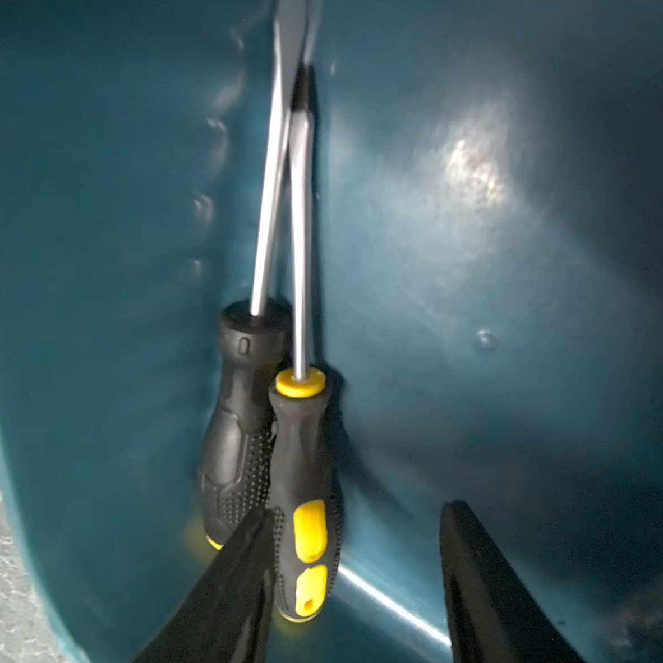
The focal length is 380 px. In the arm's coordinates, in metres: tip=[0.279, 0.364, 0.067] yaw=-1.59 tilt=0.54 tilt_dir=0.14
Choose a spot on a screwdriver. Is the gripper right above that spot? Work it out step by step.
Screwdriver: pixel (302, 461)
Spot straight below the gripper: (378, 499)
Offset right in the image ≈ -0.021 m
Offset up in the image ≈ 0.015 m
Image right, in the arm's axes = (cos(yaw), sin(yaw)) = (cos(-1.59), sin(-1.59)) = (-0.019, -1.000)
Image up, in the arm's axes = (-sin(yaw), cos(yaw)) = (1.000, -0.019)
Move = offset right × image right + offset up × image up = -0.021 × (-0.019, -1.000) + 0.015 × (1.000, -0.019) = (0.015, 0.021) m
New position = tip + move = (0.279, 0.364) + (0.015, 0.021) = (0.294, 0.385) m
Length of the move = √(0.015² + 0.021²) = 0.026 m
Lined up (within 0.02 m)? 0.026 ≥ 0.02, so no
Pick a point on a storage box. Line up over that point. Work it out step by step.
Storage box: pixel (85, 228)
Spot straight below the gripper: (378, 499)
Offset right in the image ≈ -0.054 m
Offset up in the image ≈ 0.065 m
Image right, in the arm's axes = (cos(yaw), sin(yaw)) = (cos(-1.59), sin(-1.59)) = (-0.019, -1.000)
Image up, in the arm's axes = (-sin(yaw), cos(yaw)) = (1.000, -0.019)
Move = offset right × image right + offset up × image up = -0.054 × (-0.019, -1.000) + 0.065 × (1.000, -0.019) = (0.066, 0.053) m
New position = tip + move = (0.279, 0.364) + (0.066, 0.053) = (0.345, 0.417) m
Length of the move = √(0.066² + 0.053²) = 0.085 m
Lined up to begin with (within 0.02 m)? 0.085 ≥ 0.02, so no
